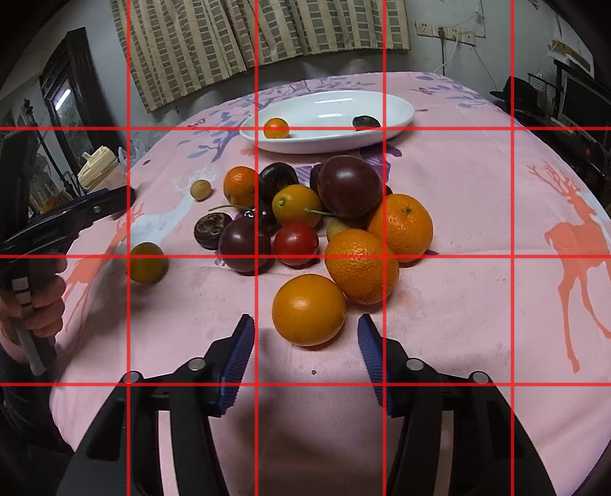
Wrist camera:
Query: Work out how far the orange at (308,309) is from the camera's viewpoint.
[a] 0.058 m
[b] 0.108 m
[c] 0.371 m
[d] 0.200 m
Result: b
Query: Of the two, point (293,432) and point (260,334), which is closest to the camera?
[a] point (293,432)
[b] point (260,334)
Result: a
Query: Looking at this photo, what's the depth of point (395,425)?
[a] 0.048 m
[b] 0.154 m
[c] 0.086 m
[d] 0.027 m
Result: c
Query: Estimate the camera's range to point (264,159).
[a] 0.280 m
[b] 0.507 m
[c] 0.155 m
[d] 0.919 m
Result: a
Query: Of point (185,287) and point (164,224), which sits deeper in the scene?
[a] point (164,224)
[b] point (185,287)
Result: a
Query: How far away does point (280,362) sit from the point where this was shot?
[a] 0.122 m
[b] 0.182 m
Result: a
